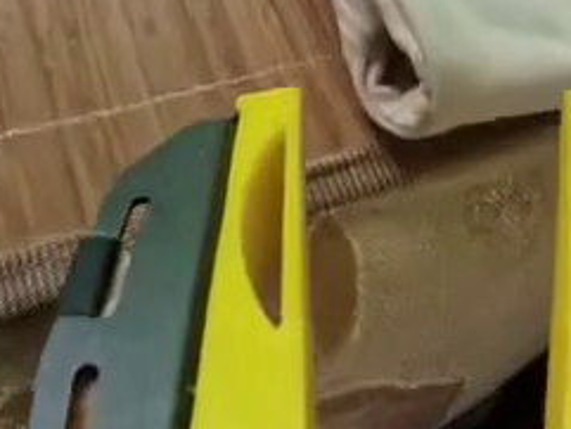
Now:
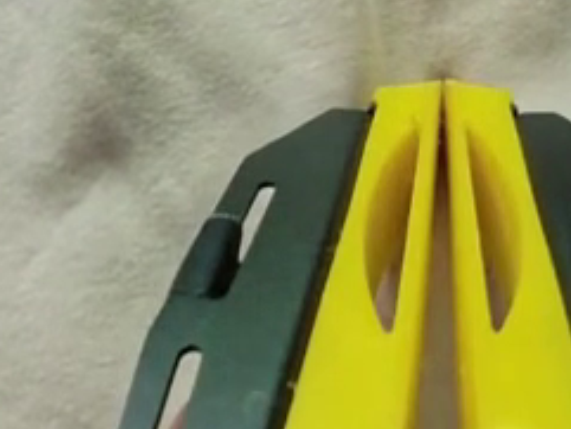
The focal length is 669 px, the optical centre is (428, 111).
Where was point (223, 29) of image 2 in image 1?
out of view
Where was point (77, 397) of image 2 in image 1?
out of view
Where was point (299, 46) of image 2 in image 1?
out of view
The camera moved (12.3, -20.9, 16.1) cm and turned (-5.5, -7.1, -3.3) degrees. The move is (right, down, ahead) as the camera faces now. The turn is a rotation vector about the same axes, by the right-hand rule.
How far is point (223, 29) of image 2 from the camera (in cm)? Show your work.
Same point in image 1: out of view, so can't triangulate
Estimated depth ≈ 15.6 cm
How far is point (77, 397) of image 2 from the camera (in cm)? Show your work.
Same point in image 1: out of view, so can't triangulate
Estimated depth ≈ 11.5 cm
